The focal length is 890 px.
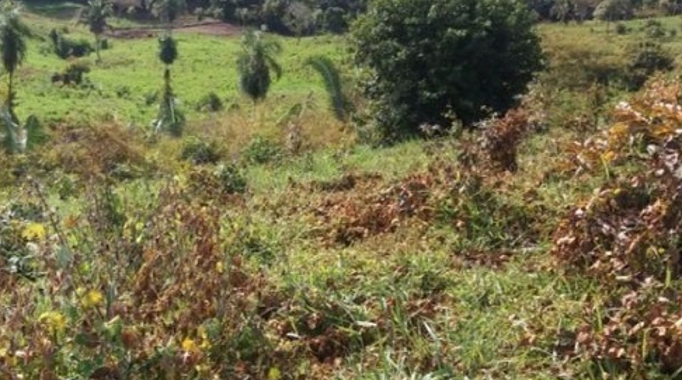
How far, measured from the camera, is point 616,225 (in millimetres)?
4097

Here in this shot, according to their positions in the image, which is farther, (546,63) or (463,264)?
(546,63)

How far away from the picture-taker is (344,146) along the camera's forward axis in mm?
15111

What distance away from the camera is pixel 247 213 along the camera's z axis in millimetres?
5293

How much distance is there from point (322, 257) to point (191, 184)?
260 centimetres

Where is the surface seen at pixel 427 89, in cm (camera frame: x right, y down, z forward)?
(157, -184, 1621)

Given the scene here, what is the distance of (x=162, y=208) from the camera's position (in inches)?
160

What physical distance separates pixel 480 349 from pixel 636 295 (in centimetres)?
63

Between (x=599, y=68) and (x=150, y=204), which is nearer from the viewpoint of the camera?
(x=150, y=204)

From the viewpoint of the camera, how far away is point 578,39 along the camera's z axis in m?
30.5

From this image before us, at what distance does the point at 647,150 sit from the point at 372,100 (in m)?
13.4

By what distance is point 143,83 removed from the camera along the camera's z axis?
1779 inches

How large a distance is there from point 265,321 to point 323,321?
25 centimetres

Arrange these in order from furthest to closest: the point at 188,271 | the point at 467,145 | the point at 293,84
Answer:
the point at 293,84
the point at 467,145
the point at 188,271

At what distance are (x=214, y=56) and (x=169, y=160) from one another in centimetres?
3756

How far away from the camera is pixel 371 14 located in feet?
58.0

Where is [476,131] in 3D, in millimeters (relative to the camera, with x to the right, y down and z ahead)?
(1036, -453, 6860)

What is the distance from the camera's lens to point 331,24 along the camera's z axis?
56375 mm

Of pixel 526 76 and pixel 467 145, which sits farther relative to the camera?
pixel 526 76

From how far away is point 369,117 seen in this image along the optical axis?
716 inches

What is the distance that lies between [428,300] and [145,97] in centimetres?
3992

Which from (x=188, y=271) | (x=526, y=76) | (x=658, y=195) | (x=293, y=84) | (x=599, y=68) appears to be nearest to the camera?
(x=188, y=271)

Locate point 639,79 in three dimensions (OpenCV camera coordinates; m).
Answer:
(8.46, -3.16, 25.68)
